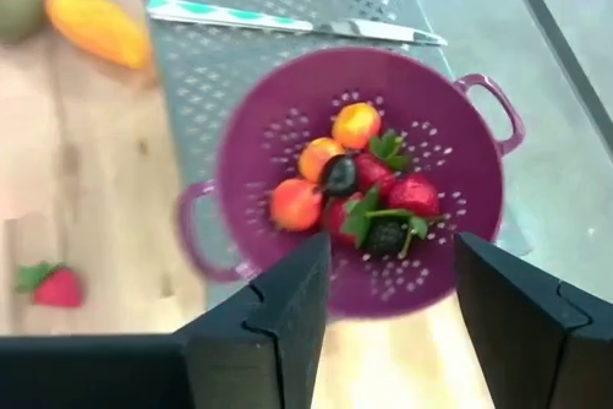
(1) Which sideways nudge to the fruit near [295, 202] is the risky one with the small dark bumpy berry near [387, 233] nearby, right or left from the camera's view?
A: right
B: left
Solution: A
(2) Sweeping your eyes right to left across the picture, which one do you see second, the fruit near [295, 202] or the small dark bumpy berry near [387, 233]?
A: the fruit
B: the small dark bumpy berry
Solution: A
